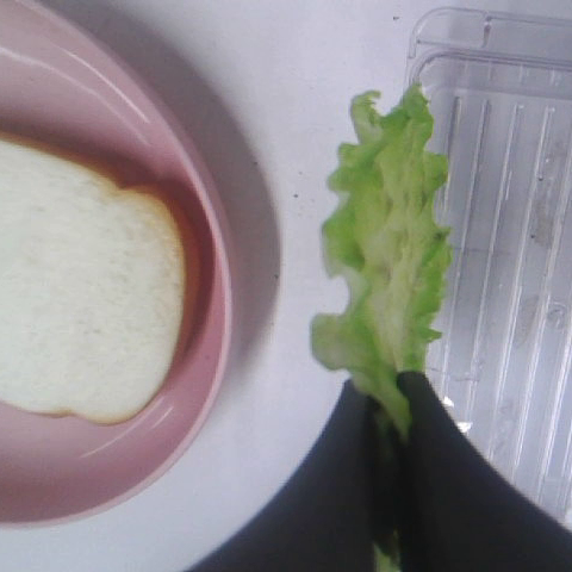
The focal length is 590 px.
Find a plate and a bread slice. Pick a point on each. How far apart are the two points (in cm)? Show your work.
Plate: at (66, 94), depth ≈ 21.7 cm
Bread slice: at (89, 262), depth ≈ 21.4 cm
Difference across the image ≈ 6.1 cm
Depth difference = 21.7 − 21.4 = 0.3 cm
Total distance = √(difference across the image² + depth difference²) = √(6.1² + 0.3²) = 6.1 cm
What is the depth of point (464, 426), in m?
0.246
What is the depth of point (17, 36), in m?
0.208
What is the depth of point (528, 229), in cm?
22.6
